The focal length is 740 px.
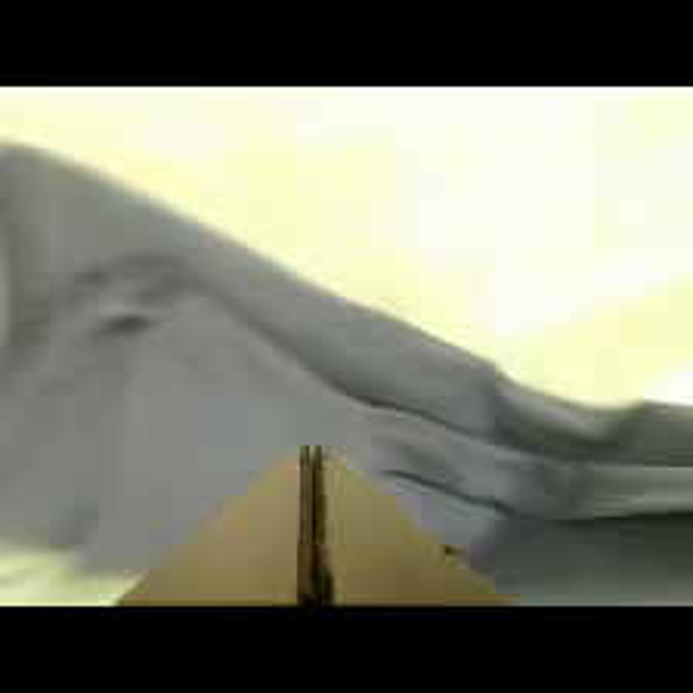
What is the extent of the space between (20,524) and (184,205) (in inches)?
7.16

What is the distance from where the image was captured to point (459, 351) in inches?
20.28

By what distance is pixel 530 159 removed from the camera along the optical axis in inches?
21.61

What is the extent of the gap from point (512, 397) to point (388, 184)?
18.4 cm

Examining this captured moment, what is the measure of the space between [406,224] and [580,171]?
0.184 meters

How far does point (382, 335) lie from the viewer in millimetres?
472

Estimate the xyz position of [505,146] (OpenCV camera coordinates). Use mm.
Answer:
(130, -151, 529)

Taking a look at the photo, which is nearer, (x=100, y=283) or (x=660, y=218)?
(x=100, y=283)

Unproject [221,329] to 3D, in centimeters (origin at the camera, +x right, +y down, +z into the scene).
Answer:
(-5.7, -1.6, 41.4)

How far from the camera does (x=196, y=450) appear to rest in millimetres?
412

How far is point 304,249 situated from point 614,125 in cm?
31.7

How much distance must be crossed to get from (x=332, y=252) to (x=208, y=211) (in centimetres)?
8.6

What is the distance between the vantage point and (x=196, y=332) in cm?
40.7

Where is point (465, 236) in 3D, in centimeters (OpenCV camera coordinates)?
(10.0, -8.5, 52.0)

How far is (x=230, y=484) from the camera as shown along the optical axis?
1.388ft

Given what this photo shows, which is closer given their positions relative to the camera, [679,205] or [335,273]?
[335,273]

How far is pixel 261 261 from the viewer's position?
42.4 cm

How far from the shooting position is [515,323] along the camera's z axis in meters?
0.556

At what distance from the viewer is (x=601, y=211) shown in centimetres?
60.2

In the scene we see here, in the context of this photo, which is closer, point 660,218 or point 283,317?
point 283,317

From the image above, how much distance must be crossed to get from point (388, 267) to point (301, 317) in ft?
0.255
